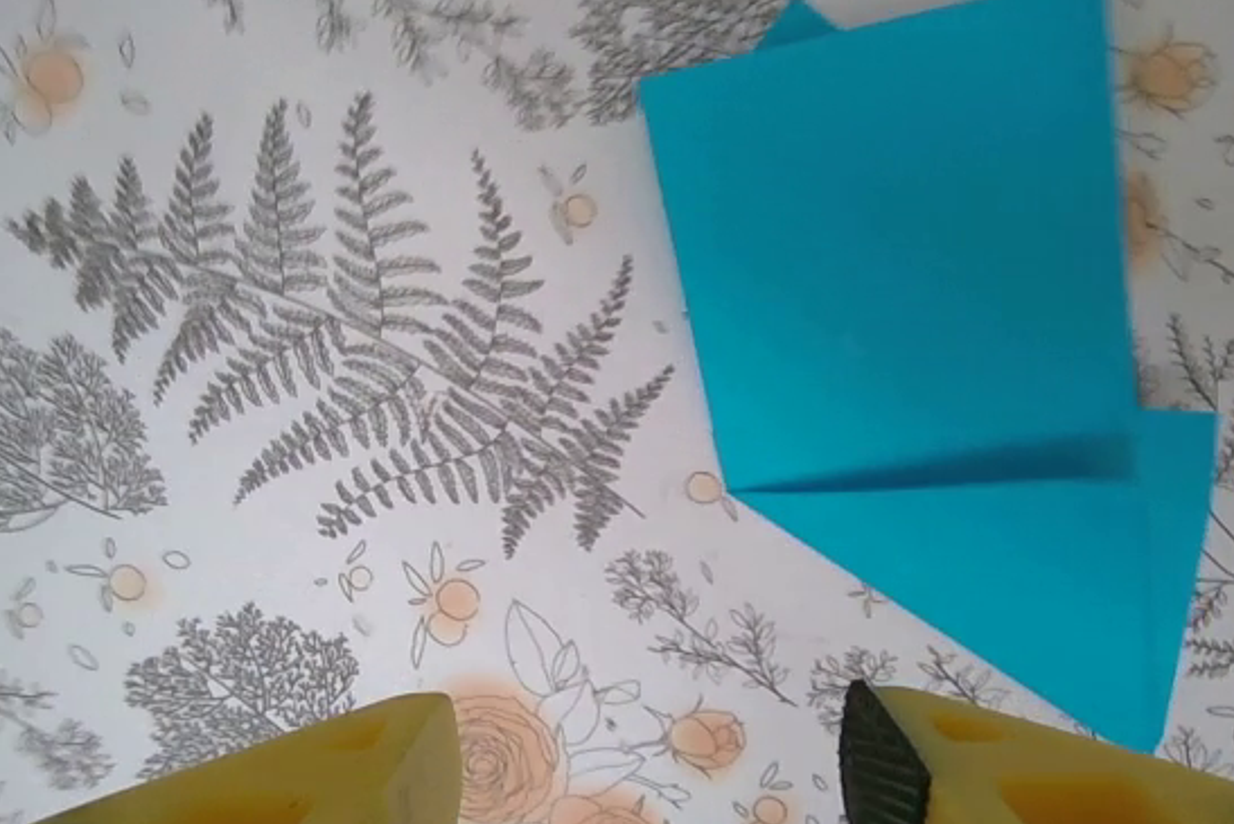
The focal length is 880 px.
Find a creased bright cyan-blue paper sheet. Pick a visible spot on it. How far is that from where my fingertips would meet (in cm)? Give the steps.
Where the fingertips would meet: at (658, 727), depth ≈ 9.3 cm
Creased bright cyan-blue paper sheet: at (894, 199), depth ≈ 21.0 cm
Ahead = object depth - fingertip depth = 21.0 - 9.3 = 11.7 cm
Right of the fingertips ≈ 5.8 cm
Down from the fingertips ≈ -8.1 cm
Straight-line distance = sqrt(ahead^2 + right^2 + down^2) = sqrt(11.7^2 + 5.8^2 + (-8.1)^2) = 15.4 cm
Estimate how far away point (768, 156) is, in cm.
20.8
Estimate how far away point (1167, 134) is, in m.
0.212
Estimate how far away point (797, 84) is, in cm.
20.6
